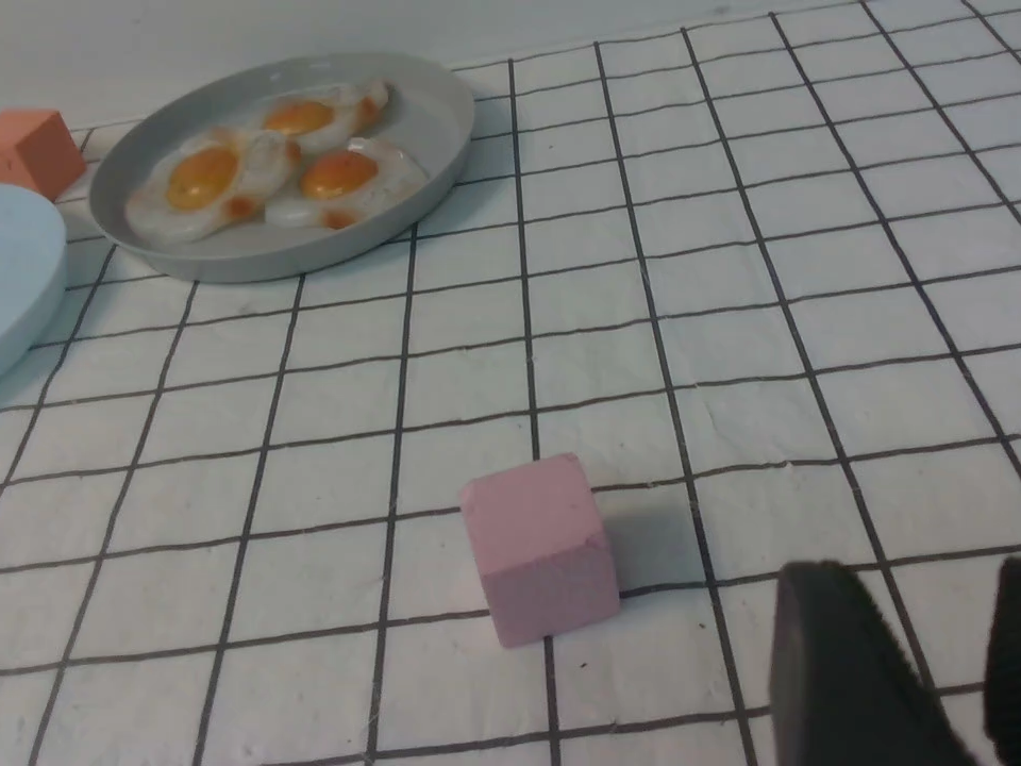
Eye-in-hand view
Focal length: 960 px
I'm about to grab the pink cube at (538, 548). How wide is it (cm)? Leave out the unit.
3.4

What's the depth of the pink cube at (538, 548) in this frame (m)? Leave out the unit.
0.249

